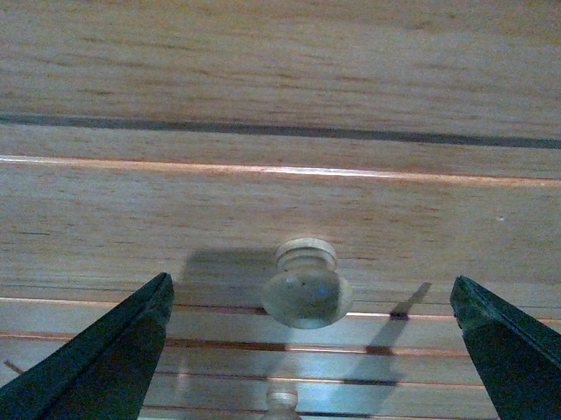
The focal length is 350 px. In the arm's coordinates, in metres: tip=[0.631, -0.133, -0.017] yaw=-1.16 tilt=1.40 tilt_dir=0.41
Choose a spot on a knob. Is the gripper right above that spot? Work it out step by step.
Knob: at (306, 293)
Going straight down, the gripper lands at: (310, 288)
Gap right in the image ≈ -0.003 m
Gap up in the image ≈ -0.010 m
Image right, in the arm's axes = (cos(yaw), sin(yaw)) = (cos(-1.16), sin(-1.16)) = (0.399, -0.917)
Image up, in the arm's axes = (-sin(yaw), cos(yaw)) = (0.917, 0.399)
Move = gap right · image right + gap up · image up = -0.003 · (0.399, -0.917) + (-0.010) · (0.917, 0.399) = (-0.010, -0.001) m
New position = tip + move = (0.631, -0.133) + (-0.010, -0.001) = (0.621, -0.134) m
Length of the move = √((-0.010)² + (-0.001)²) = 0.010 m
Lined up (within 0.02 m)? 0.010 < 0.02, so yes
